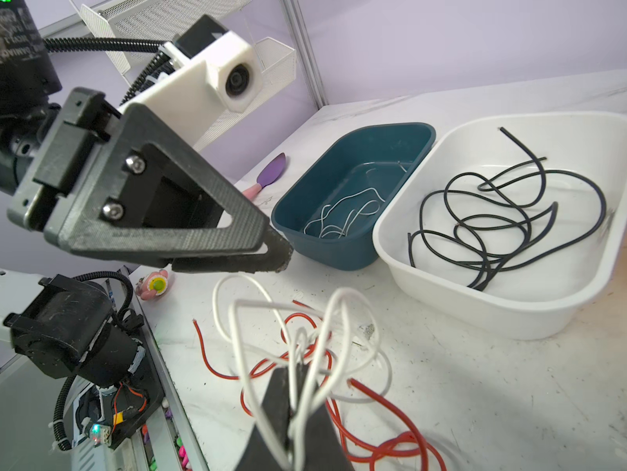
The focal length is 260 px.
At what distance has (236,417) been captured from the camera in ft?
0.87

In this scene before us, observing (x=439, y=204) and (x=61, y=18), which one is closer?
(x=439, y=204)

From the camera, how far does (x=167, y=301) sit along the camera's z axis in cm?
43.5

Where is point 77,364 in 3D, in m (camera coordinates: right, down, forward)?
(-0.268, 0.137, 0.279)

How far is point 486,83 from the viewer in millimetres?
559

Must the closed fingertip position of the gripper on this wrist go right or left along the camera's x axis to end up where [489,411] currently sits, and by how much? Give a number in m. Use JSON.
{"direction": "right", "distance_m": 0.137}

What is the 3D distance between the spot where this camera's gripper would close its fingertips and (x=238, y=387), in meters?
0.23

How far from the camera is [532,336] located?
0.22 metres

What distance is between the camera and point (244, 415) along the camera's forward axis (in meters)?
0.26

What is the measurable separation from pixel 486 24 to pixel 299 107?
476 mm

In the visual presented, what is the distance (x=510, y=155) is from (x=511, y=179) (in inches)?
1.17

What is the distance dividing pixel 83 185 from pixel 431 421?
0.27 meters

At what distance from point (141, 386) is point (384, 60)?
0.78m

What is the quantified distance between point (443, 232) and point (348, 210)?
0.458ft

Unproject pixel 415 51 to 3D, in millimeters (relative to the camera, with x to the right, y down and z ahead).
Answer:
(224, -385, 602)

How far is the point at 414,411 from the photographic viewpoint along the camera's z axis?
8.79 inches

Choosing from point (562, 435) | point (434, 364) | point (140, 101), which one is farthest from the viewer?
point (434, 364)

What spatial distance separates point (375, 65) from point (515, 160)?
466 mm

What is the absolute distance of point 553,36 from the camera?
46.1 centimetres

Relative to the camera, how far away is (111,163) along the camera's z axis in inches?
3.94

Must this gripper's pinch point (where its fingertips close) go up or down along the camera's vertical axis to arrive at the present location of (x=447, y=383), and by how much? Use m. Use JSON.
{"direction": "down", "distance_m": 0.064}

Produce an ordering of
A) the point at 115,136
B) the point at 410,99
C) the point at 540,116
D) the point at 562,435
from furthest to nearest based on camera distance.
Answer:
1. the point at 410,99
2. the point at 540,116
3. the point at 562,435
4. the point at 115,136

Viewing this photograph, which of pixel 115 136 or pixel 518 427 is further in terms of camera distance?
pixel 518 427

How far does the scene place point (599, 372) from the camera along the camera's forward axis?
20.5 cm

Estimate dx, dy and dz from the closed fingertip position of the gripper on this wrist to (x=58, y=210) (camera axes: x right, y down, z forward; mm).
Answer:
(-92, -57, 1)

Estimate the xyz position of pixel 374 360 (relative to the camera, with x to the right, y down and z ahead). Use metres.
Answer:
(0.056, 0.110, 0.258)

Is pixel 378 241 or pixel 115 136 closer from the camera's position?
pixel 115 136
